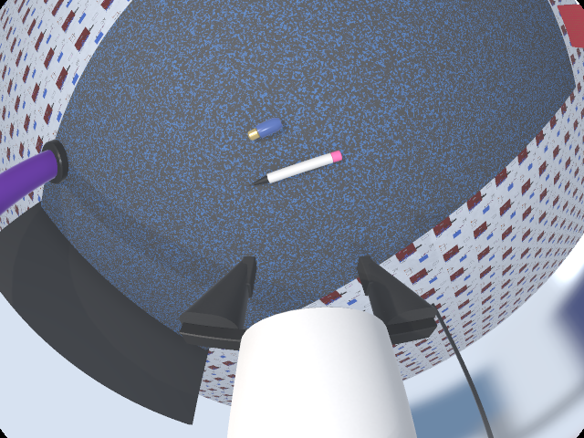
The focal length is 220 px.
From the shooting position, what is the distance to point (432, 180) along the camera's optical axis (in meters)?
0.296

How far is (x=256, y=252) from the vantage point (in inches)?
14.01

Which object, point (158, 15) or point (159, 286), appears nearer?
point (158, 15)

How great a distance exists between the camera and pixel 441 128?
25.7cm

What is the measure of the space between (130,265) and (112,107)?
31.3 cm

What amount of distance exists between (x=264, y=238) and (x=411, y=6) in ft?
1.359

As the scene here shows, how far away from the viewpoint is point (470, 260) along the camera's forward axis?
1601 mm

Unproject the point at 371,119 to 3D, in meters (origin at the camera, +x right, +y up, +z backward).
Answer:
(0.103, 0.128, -0.258)

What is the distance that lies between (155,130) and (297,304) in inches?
15.40

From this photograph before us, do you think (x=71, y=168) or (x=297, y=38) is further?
(x=71, y=168)

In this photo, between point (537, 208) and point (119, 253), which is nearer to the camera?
point (119, 253)

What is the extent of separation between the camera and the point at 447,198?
0.311 m

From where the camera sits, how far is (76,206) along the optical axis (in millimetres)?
308

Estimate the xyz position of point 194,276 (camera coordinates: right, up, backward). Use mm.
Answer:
(-183, -109, -385)

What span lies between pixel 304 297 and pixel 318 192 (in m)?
0.215

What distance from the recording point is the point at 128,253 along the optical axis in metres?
0.361

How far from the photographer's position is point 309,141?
0.273 metres
